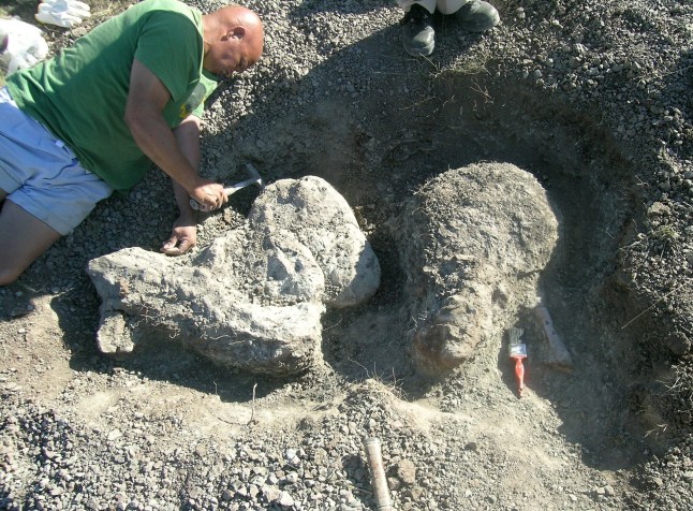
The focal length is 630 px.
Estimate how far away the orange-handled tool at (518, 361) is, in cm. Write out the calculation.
Opposite edges: (515, 327), (521, 396)
Physical size across the line of sight ~ 35.1 cm
Size in pixels = sqrt((521 - 515)**2 + (396 - 327)**2) = 69 px
Distance = focal length * physical size / size in pixels = 630 * 35.1 / 69 = 320.5 cm
